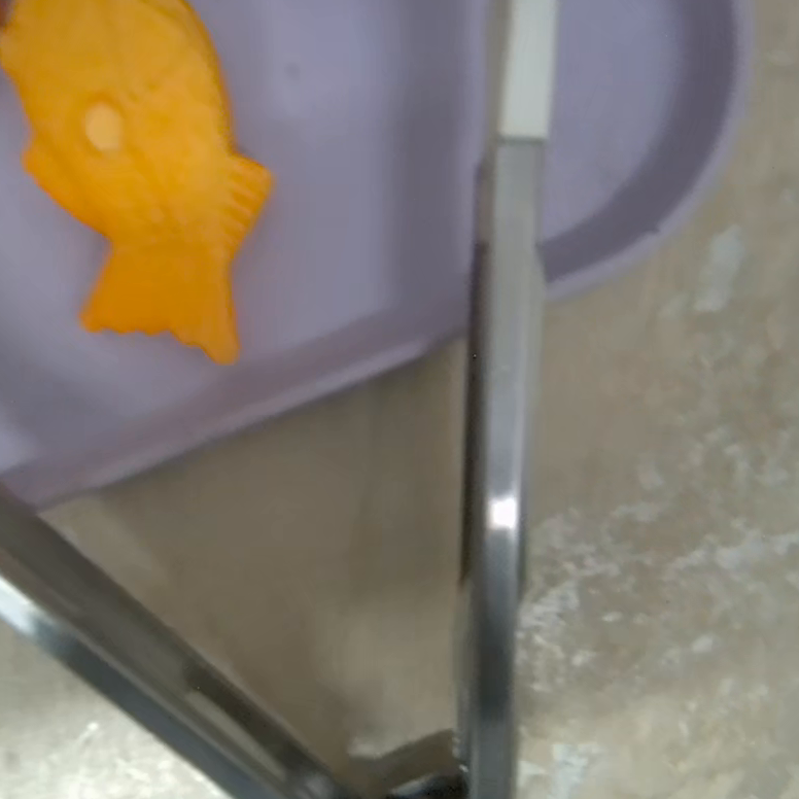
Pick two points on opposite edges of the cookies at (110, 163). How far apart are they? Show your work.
True size ≈ 3.4 cm
Opposite edges: (42, 190), (232, 117)
Size in the image = √((232 − 42)² + (190 − 117)²) = 204 px
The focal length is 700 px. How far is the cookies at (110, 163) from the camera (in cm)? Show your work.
Distance from the camera = focal length × true size ÷ size in the image = 700 × 3.4 ÷ 204 = 11.7 cm
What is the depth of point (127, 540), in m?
0.140
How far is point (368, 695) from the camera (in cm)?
14.6
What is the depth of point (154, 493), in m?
0.139
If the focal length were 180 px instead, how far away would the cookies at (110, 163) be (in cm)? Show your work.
Distance from the camera = focal length × true size ÷ size in the image = 180 × 3.4 ÷ 204 = 3.0 cm
